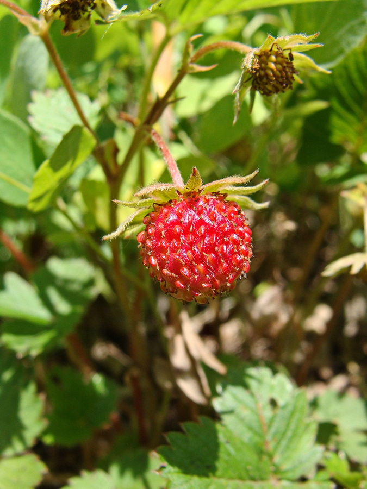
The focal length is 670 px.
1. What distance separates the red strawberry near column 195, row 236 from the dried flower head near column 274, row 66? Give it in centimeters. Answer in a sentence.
The actual distance between the red strawberry near column 195, row 236 and the dried flower head near column 274, row 66 is close to 2.3 centimeters.
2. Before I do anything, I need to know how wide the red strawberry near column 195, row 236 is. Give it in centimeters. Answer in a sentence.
The width of the red strawberry near column 195, row 236 is 1.4 centimeters.
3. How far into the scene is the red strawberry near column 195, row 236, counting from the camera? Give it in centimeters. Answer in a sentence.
The red strawberry near column 195, row 236 sits 7.6 centimeters from the camera.
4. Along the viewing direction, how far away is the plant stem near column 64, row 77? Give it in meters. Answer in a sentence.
The camera is separated from the plant stem near column 64, row 77 by 0.083 meters.
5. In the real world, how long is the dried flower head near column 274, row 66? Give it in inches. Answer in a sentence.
The overall length of the dried flower head near column 274, row 66 works out to 0.5 inches.
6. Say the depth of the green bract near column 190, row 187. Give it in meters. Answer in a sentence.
The distance between the lens and the green bract near column 190, row 187 is 0.079 meters.
